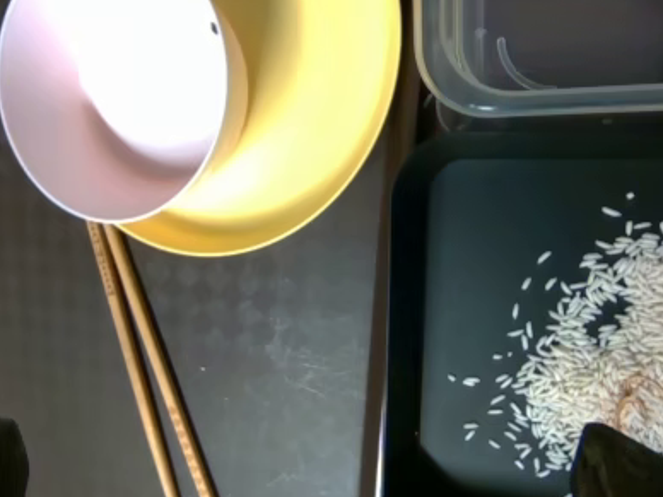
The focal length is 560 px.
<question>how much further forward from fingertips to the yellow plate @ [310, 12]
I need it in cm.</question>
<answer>19.8 cm</answer>
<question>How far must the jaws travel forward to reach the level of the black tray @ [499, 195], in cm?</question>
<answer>15.4 cm</answer>
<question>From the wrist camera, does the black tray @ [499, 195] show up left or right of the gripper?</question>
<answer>Right</answer>
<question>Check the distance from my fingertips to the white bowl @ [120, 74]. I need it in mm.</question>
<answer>246 mm</answer>
